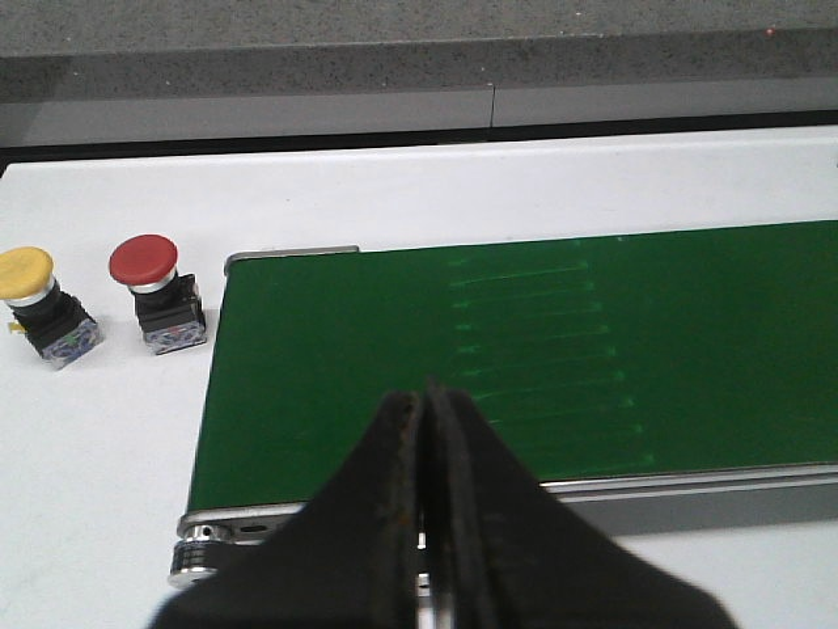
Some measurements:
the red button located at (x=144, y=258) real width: 1.5 inches
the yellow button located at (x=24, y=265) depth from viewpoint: 14.6 inches
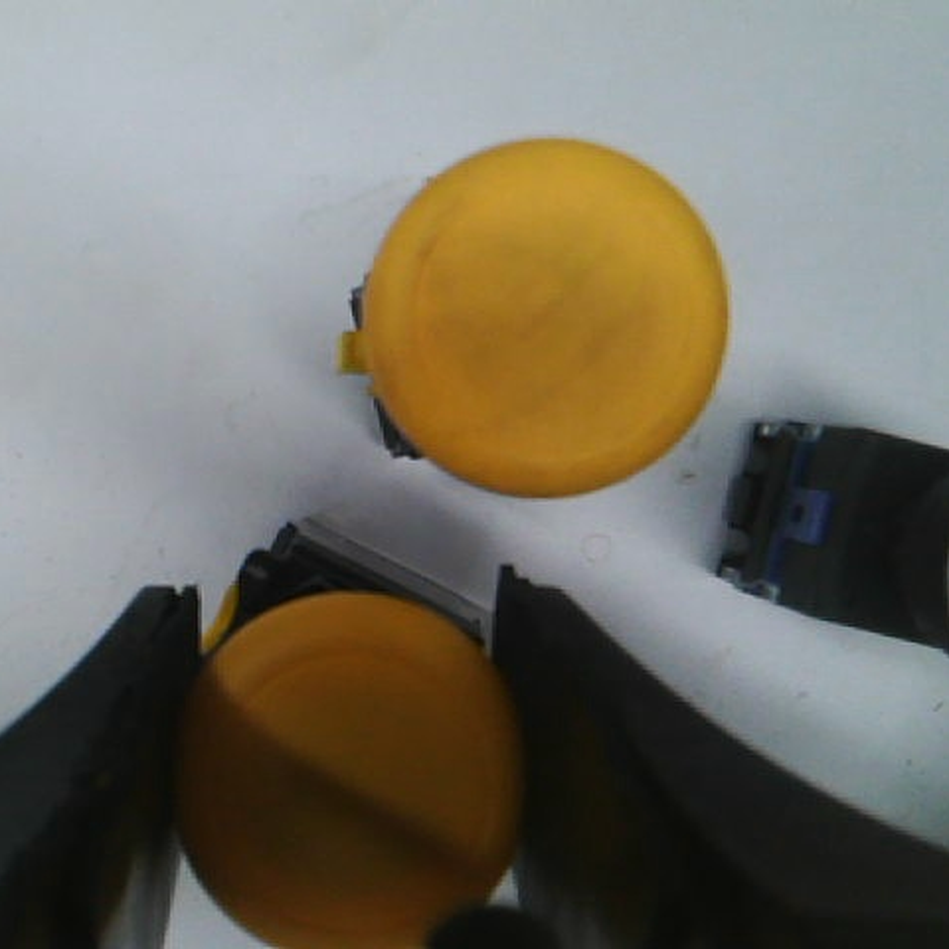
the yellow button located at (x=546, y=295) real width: 1.5 inches
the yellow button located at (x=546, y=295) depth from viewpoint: 3.9 inches
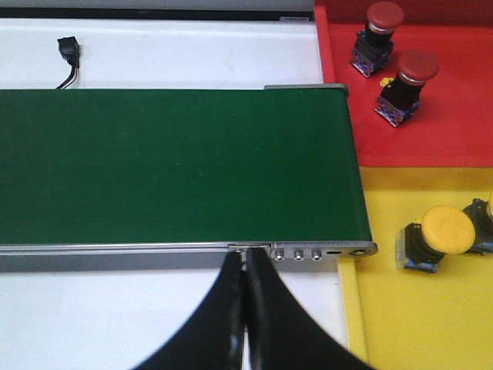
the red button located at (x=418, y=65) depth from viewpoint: 14.1 inches
